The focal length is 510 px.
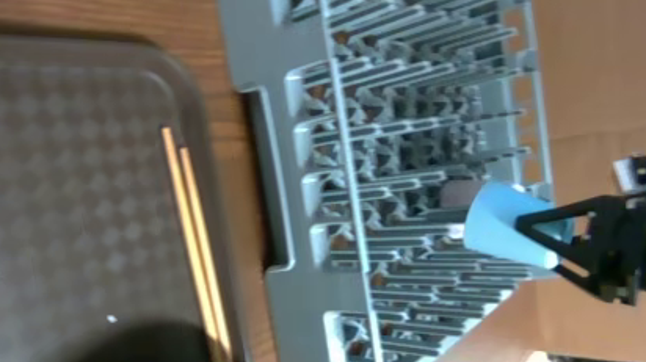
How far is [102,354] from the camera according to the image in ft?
1.02

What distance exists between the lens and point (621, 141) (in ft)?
2.84

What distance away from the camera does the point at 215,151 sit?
402mm

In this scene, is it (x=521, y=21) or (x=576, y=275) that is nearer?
(x=576, y=275)

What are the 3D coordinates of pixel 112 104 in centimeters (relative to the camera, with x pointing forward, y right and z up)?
(33.5, -14.1, 5.1)

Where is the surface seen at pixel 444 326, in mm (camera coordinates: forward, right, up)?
(562, 133, -161)

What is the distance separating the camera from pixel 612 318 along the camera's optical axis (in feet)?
3.03

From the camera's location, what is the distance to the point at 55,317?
0.950ft

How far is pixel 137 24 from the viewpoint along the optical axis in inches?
14.24

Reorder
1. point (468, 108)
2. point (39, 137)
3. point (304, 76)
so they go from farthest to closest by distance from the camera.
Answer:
point (468, 108), point (304, 76), point (39, 137)

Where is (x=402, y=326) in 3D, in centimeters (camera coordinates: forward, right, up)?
(55.9, 8.6, -16.1)

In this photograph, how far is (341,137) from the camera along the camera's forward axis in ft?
1.22

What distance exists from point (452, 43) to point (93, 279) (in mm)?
568

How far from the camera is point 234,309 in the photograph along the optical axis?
391 millimetres

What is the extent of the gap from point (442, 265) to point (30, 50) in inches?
18.75

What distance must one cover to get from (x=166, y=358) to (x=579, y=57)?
82.4 cm

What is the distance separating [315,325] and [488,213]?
0.20 metres

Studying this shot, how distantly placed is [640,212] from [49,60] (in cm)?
45.6

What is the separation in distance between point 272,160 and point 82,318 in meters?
0.18

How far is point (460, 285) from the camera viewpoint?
69.4 centimetres

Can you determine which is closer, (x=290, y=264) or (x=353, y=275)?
(x=353, y=275)

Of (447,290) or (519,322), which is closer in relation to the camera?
(447,290)

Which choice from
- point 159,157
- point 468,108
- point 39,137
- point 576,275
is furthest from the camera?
point 468,108
